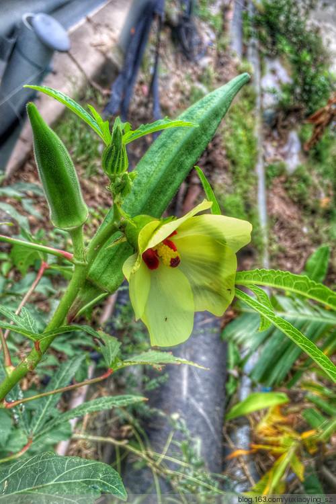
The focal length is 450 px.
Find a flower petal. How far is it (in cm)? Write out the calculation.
Pixel: (208, 272)
Edge pixels: (195, 236), (222, 314)
Apparent size = sqrt((222 - 195)**2 + (314 - 236)**2) = 83 px
True size ~ 4.2 cm
Depth = focal length * true size / apparent size = 450 * 4.2 / 83 = 22.8 cm
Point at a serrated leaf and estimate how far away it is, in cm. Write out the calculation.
Pixel: (90, 408)
Edge pixels: (36, 434), (145, 398)
Apparent size = sqrt((145 - 36)**2 + (434 - 398)**2) = 115 px
True size ~ 7.9 cm
Depth = focal length * true size / apparent size = 450 * 7.9 / 115 = 30.9 cm
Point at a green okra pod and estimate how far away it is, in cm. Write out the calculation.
Pixel: (56, 175)
Edge pixels: (31, 103), (75, 228)
Apparent size = sqrt((75 - 31)**2 + (228 - 103)**2) = 133 px
True size ~ 6.9 cm
Depth = focal length * true size / apparent size = 450 * 6.9 / 133 = 23.3 cm
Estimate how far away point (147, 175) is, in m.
0.28
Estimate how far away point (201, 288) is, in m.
0.23
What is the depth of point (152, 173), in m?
0.28
